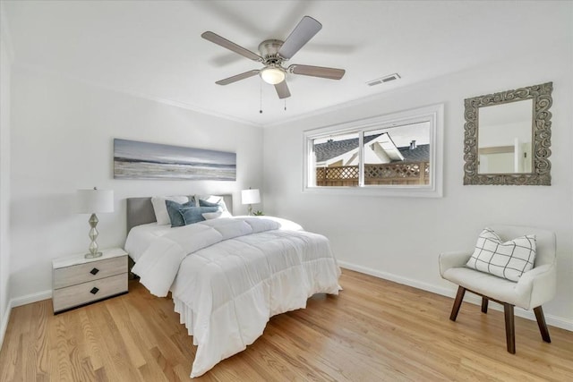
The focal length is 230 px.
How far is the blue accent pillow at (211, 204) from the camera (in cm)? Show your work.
Edges: (198, 200), (224, 205)
True span ≈ 40.3 cm
Span in the image = √((224 - 198)² + (205 - 200)²) = 26 px
Depth = focal length · true span / span in the image = 230 · 40.3 / 26 = 356.5 cm
